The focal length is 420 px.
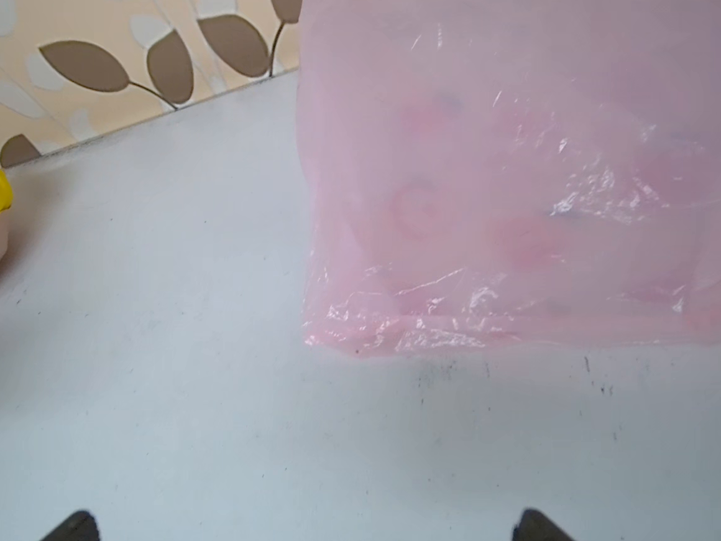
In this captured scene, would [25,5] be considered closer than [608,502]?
No

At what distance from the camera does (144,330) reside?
15.48 inches

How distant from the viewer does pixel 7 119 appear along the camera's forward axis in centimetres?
61.5

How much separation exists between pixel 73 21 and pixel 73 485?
0.536 meters

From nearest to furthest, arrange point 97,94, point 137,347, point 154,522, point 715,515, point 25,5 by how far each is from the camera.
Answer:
point 715,515
point 154,522
point 137,347
point 25,5
point 97,94

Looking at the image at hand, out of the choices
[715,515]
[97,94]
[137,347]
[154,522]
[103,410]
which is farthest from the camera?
[97,94]

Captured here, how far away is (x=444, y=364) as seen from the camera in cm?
31.3

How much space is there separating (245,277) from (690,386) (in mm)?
337

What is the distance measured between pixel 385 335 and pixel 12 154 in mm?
755

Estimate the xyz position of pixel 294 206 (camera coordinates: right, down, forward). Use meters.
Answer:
(-0.071, -0.062, 0.432)

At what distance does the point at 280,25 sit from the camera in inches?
21.84

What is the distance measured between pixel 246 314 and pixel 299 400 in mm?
98

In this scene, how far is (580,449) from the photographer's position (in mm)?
267

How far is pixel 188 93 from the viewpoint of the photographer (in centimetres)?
61.1

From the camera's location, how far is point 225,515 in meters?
0.286

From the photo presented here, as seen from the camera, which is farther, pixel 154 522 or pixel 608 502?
pixel 154 522

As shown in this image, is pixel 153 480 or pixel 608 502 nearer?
pixel 608 502

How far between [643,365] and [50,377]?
1.679 feet

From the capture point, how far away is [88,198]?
537 millimetres

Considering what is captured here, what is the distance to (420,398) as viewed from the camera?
11.92 inches

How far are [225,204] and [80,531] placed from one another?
0.415 m

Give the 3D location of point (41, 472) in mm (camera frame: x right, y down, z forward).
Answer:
(-292, 173, 335)

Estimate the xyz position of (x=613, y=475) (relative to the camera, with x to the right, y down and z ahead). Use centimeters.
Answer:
(14.4, 11.2, 25.7)
